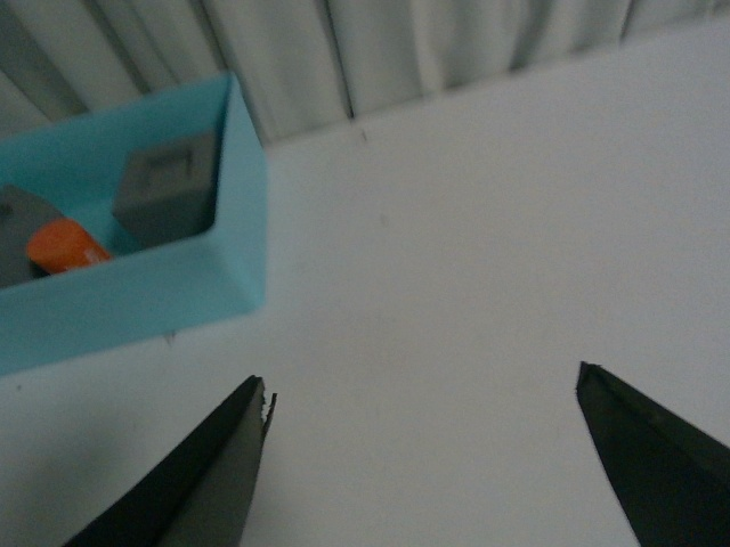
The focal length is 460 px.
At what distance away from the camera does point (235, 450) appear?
0.08 m

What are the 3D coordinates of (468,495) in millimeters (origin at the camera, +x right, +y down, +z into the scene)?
(63, 132, 276)

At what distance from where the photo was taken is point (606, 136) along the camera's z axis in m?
0.43

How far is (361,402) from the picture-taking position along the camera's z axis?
0.33 metres

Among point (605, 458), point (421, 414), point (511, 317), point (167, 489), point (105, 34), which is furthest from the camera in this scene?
point (105, 34)

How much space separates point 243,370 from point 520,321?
21.9 centimetres

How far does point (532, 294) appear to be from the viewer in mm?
347

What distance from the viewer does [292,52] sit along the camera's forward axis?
46.8 centimetres

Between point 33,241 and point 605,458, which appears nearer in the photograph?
point 605,458

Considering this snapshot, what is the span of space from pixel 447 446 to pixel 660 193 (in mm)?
276

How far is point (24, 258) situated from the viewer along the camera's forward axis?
408 millimetres

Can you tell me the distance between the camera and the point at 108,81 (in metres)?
0.46

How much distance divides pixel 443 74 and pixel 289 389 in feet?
1.32

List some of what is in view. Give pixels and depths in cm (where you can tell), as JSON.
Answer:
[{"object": "square-recess cube", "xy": [169, 189], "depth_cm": 38.8}, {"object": "box", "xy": [126, 291]}]

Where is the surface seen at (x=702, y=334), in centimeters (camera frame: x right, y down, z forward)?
(22.5, 3.7, 30.0)

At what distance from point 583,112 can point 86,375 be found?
534mm

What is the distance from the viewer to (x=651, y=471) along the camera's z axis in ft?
0.25

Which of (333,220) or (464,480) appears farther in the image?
(333,220)
